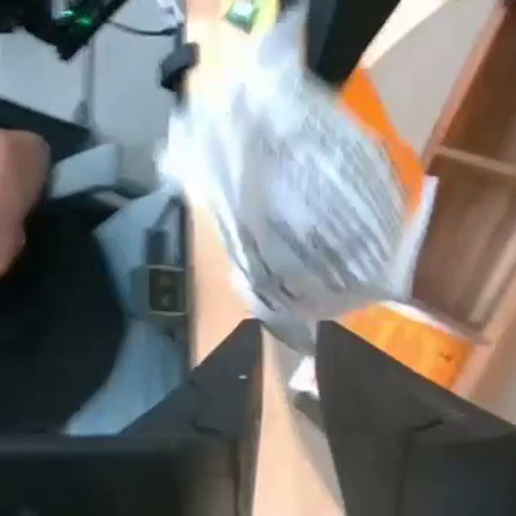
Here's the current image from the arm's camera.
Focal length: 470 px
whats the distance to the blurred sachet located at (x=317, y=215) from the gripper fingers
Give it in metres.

0.030 m

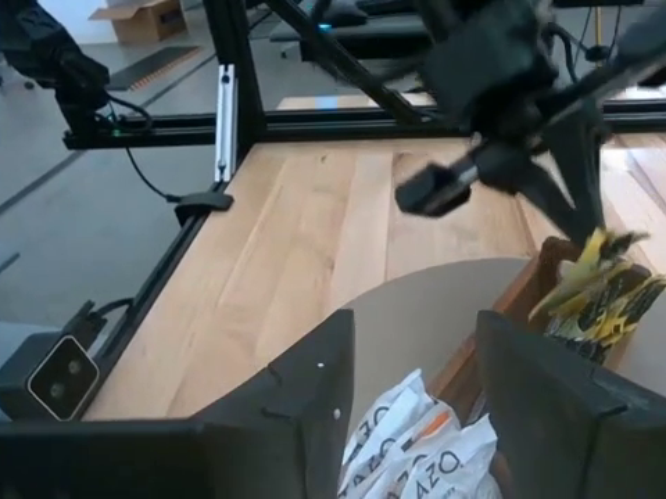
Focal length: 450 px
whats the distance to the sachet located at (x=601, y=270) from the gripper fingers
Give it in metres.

0.179 m

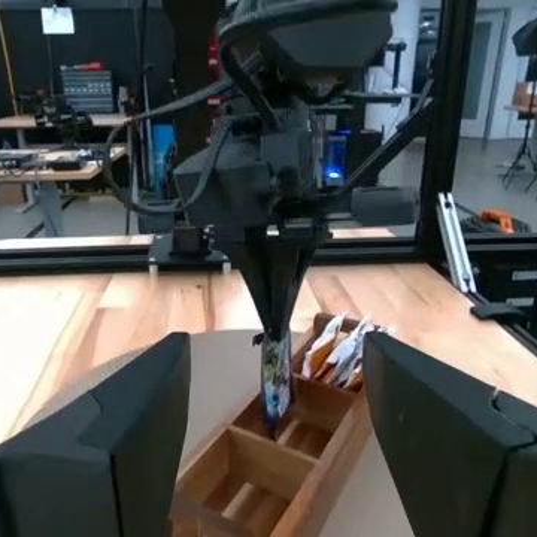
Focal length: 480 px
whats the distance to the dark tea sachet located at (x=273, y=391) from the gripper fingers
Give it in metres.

0.227 m

